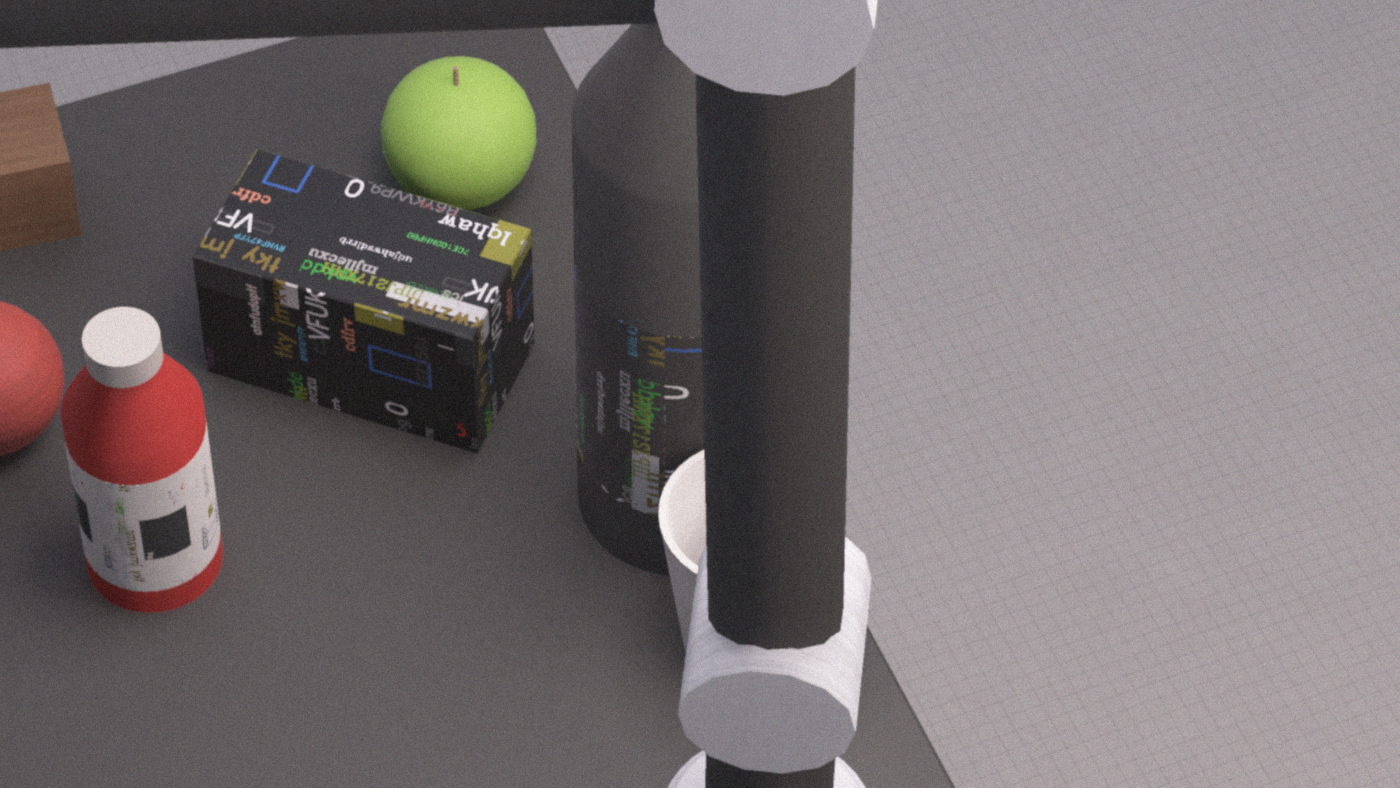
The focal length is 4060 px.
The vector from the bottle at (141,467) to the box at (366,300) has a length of 0.4 feet.
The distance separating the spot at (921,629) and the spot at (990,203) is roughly 1.1 feet.
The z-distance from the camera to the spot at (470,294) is 5.5 feet.
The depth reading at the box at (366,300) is 5.5 feet.
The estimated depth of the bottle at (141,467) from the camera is 5.2 feet.
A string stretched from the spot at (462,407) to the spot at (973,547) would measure 2.7 feet.
